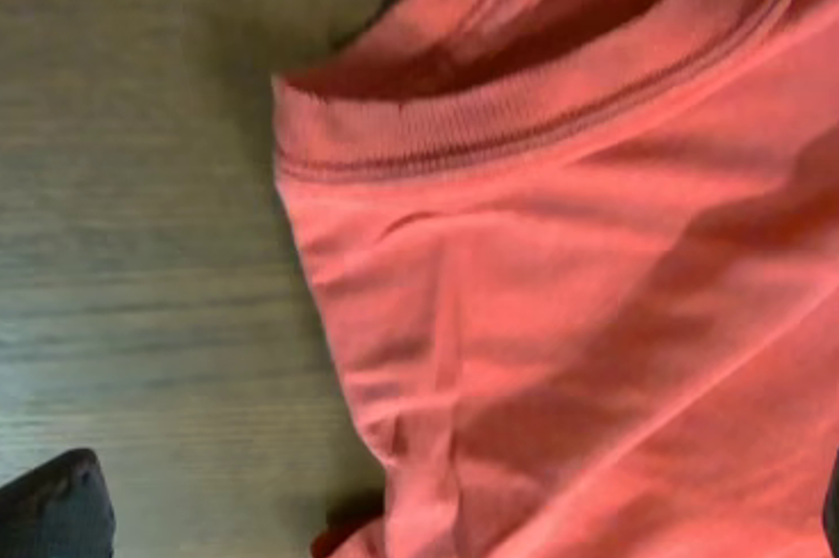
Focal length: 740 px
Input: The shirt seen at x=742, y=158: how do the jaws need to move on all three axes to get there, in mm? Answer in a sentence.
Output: Along the gripper's own axes, the shirt is offset from the fingertips by 69mm right, 5mm up and 106mm forward.
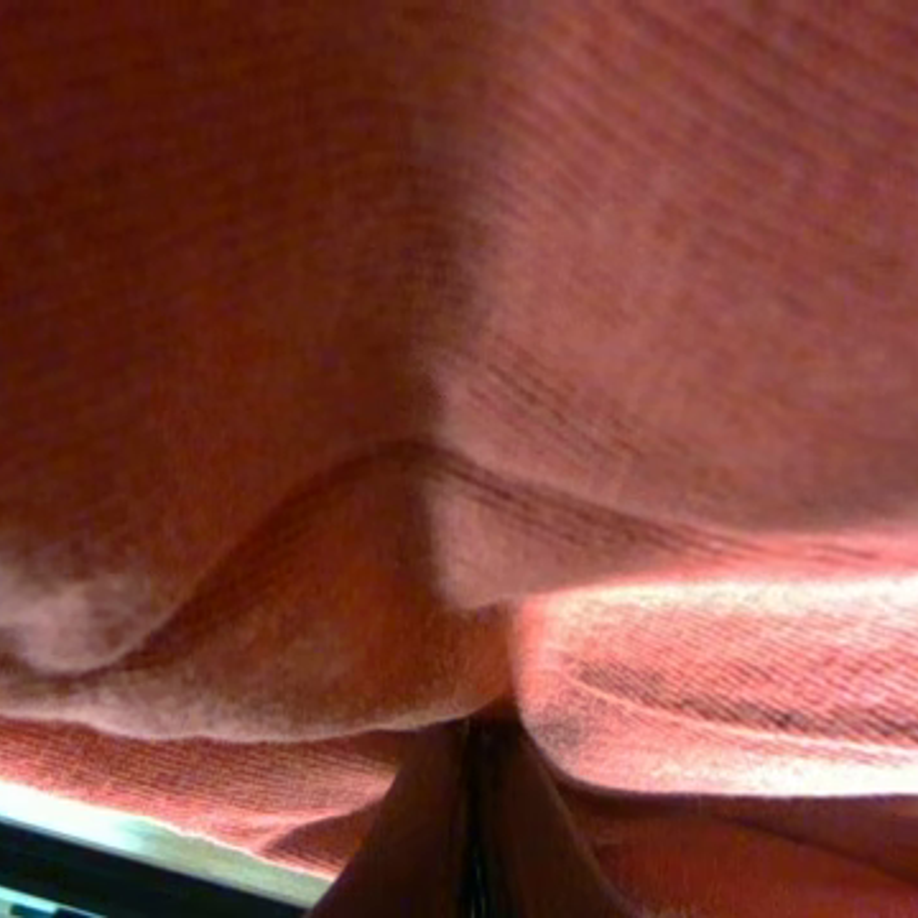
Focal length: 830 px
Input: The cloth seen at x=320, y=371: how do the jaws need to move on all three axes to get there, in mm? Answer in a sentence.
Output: Along the gripper's own axes, the cloth is offset from the fingertips by 12mm left, 50mm up and 9mm back.
